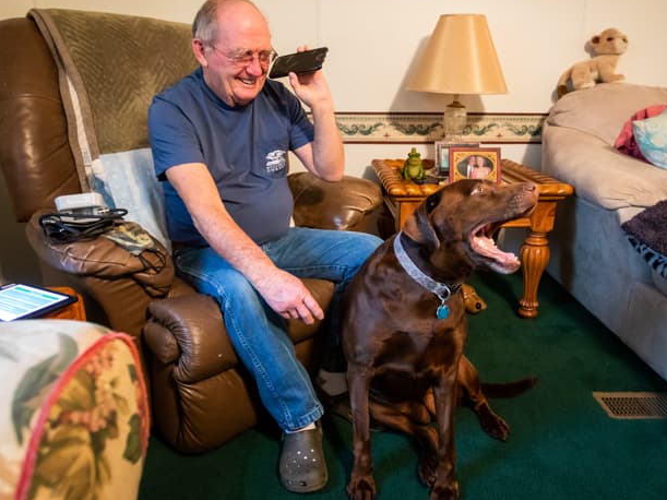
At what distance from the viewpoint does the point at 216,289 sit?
132cm

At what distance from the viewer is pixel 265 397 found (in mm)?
1357

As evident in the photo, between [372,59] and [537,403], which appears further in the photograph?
[372,59]

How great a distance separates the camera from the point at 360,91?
250cm

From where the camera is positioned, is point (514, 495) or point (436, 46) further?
point (436, 46)

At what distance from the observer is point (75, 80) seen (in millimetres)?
1613

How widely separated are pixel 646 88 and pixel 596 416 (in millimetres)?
1597

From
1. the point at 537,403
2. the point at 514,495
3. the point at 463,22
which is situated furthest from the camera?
the point at 463,22

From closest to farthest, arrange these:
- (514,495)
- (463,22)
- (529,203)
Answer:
(529,203) < (514,495) < (463,22)

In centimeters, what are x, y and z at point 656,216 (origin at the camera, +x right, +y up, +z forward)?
(108, 11, 166)

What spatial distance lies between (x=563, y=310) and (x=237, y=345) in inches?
64.2

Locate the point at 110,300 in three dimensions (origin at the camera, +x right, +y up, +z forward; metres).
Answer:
(-0.57, -0.13, 1.27)

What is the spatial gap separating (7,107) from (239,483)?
1.32 meters

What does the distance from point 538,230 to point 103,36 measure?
183cm

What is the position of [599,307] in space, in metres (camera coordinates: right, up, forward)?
(1.11, -0.23, 2.08)

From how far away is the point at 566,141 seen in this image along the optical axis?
7.31 feet

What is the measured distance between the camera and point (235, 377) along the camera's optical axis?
141 cm

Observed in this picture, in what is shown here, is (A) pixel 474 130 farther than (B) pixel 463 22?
Yes

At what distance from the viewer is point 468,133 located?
8.53 feet

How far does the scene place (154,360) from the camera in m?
1.38

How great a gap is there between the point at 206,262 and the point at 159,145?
1.14 feet

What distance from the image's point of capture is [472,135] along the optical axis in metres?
2.60

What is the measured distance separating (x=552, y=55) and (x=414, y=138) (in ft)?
2.57
